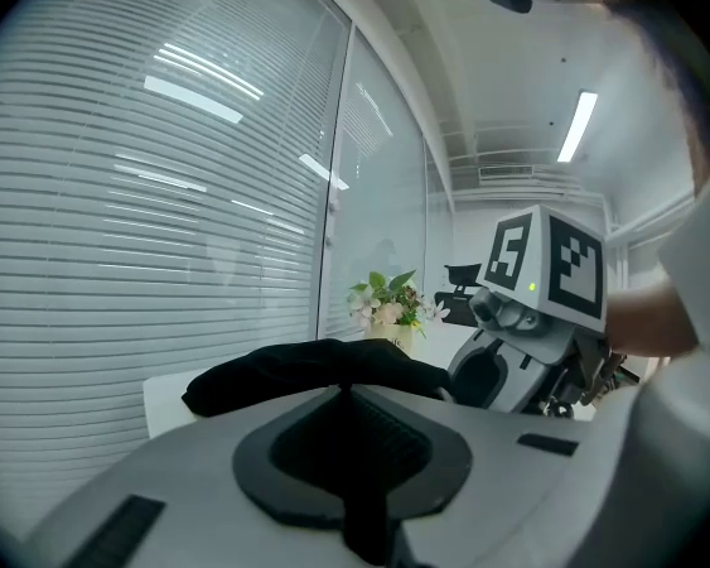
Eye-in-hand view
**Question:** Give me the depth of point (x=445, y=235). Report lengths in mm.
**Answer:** Approx. 2347 mm

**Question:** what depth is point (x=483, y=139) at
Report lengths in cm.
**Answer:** Approx. 223.4 cm

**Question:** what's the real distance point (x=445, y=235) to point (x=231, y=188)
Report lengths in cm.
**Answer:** Approx. 253.1 cm

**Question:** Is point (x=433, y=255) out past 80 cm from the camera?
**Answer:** Yes

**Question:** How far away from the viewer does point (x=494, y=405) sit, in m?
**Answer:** Approx. 0.097 m

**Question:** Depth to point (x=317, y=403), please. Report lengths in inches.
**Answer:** Approx. 3.4 in

